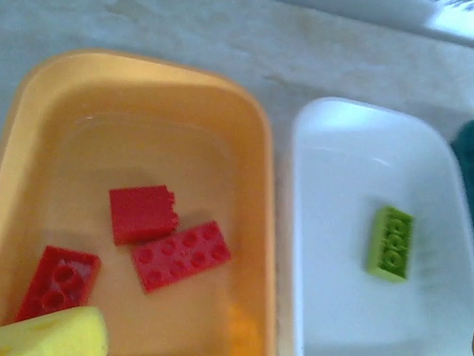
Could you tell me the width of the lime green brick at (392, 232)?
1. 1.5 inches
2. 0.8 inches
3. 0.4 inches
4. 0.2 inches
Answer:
1. 1.5 inches
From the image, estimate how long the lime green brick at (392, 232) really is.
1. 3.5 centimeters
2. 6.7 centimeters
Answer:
2. 6.7 centimeters
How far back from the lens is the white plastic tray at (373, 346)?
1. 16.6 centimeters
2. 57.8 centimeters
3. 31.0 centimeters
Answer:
3. 31.0 centimeters
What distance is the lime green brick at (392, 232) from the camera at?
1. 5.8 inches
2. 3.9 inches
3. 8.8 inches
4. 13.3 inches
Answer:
4. 13.3 inches
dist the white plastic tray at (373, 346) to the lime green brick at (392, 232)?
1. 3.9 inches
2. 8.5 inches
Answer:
1. 3.9 inches
